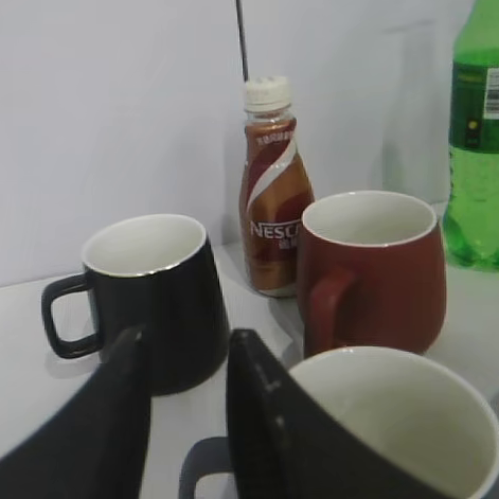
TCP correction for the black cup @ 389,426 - right: 0.081 m; down: 0.074 m
